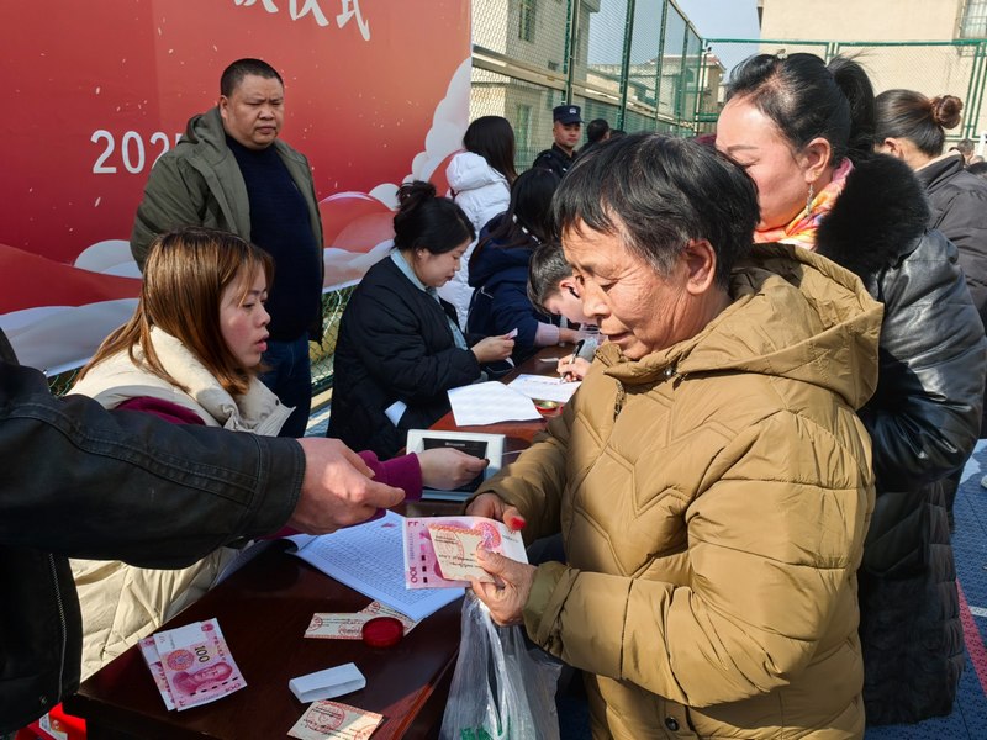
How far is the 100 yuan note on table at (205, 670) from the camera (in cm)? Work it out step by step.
Edges: (186, 624), (212, 702)
Physical span ≈ 13.4 cm
Apparent span = √((212 - 186)² + (702 - 624)²) = 82 px
Focal length ≈ 730 px
Distance = focal length × physical span / apparent span = 730 × 13.4 / 82 = 119.3 cm
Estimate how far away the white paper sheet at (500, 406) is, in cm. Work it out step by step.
Edges: (450, 407), (531, 398)
Physical span ≈ 28.2 cm
Apparent span = √((531 - 450)² + (407 - 398)²) = 81 px
Distance = focal length × physical span / apparent span = 730 × 28.2 / 81 = 254.1 cm
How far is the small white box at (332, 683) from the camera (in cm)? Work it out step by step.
Edges: (292, 693), (363, 675)
Physical span ≈ 11.6 cm
Apparent span = √((363 - 292)² + (693 - 675)²) = 73 px
Distance = focal length × physical span / apparent span = 730 × 11.6 / 73 = 116.0 cm
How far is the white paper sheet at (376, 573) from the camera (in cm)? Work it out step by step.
Edges: (295, 535), (436, 612)
Physical span ≈ 33.0 cm
Apparent span = √((436 - 295)² + (612 - 535)²) = 161 px
Distance = focal length × physical span / apparent span = 730 × 33.0 / 161 = 149.6 cm
